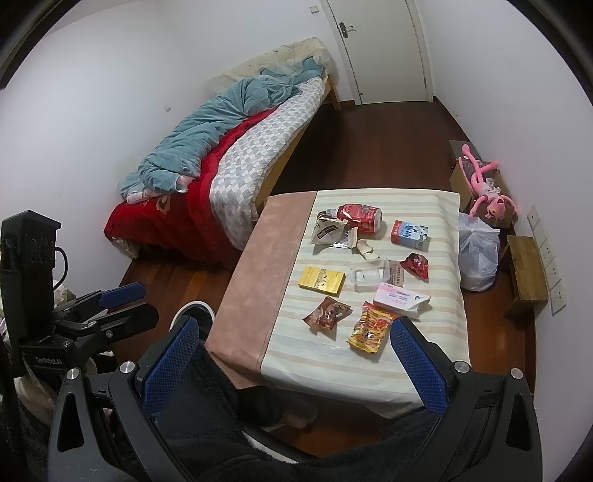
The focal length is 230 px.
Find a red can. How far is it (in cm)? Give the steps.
Pixel: (363, 216)
Edges: (336, 212), (380, 222)
Size in the image = √((380 − 336)² + (222 − 212)²) = 45 px
Real size ≈ 11.7 cm
Distance = focal length × real size / size in the image = 230 × 11.7 / 45 = 59.8 cm
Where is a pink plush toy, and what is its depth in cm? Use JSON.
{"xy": [484, 193], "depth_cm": 74.7}
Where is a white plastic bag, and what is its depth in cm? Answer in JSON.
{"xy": [478, 240], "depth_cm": 73.4}
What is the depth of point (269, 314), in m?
0.543
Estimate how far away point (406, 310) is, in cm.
40.0
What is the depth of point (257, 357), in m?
0.484
